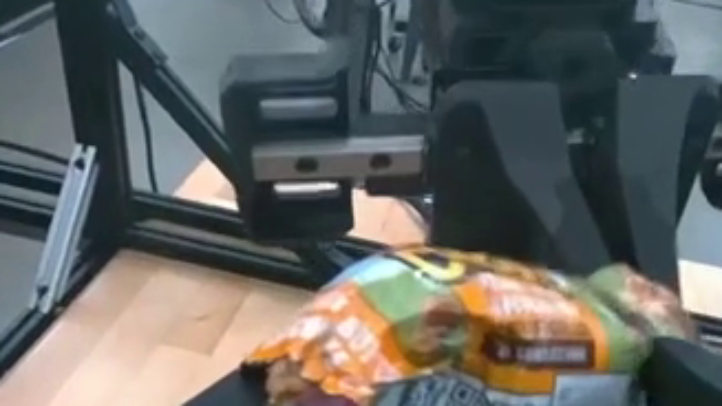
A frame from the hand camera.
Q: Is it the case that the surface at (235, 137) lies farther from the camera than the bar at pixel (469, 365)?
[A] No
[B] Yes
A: [B]
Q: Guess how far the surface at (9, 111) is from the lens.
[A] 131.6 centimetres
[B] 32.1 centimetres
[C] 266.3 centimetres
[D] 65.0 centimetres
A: [C]
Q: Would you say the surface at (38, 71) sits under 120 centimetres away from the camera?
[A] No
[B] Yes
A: [A]
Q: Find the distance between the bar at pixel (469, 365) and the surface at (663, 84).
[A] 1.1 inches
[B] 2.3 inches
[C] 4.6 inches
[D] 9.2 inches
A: [C]
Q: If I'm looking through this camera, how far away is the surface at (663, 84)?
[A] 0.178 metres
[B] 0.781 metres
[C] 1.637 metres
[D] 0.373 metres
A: [A]
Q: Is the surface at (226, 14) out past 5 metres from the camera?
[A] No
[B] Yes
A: [A]
